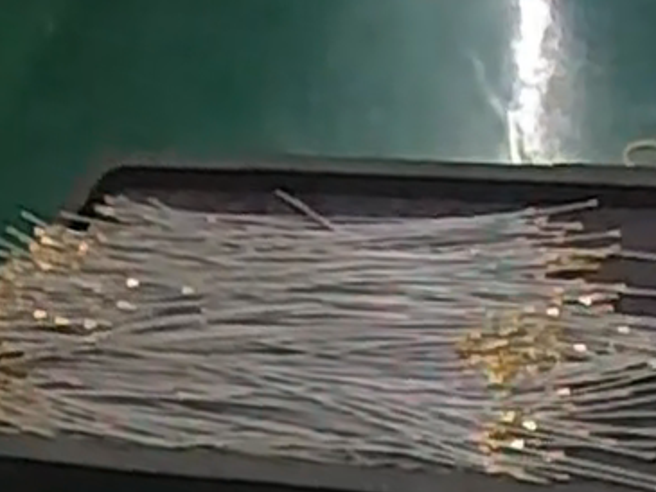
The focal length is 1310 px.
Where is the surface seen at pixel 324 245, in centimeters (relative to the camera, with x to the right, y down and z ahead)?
(-0.1, 0.0, 45.5)

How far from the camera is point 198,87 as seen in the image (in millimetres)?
610

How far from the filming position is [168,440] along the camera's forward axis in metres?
0.393

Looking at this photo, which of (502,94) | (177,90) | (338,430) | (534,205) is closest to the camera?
(338,430)

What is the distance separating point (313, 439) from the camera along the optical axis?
38.3cm

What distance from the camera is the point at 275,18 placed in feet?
2.101

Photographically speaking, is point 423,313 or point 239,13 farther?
point 239,13

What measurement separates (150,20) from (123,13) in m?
0.019

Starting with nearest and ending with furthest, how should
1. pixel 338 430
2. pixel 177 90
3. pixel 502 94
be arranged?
pixel 338 430, pixel 502 94, pixel 177 90

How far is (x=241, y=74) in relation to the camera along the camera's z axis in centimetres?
61.3

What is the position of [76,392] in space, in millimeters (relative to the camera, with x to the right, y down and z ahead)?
(-79, 46, 414)

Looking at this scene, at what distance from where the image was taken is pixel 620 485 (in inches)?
14.13

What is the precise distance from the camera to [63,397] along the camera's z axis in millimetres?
414

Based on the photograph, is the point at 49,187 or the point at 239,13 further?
the point at 239,13

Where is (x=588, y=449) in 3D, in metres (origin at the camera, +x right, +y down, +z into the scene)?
(0.074, 0.058, 0.374)

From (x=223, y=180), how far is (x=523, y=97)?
0.139 metres

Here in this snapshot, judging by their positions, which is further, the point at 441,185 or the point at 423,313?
the point at 441,185

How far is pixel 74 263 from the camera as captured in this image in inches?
17.86

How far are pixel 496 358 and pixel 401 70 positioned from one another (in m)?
0.206

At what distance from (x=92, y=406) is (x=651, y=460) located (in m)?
0.168

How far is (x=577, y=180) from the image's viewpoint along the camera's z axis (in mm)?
463

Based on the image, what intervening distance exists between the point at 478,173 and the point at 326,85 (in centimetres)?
12.8

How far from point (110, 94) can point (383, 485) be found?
302 millimetres
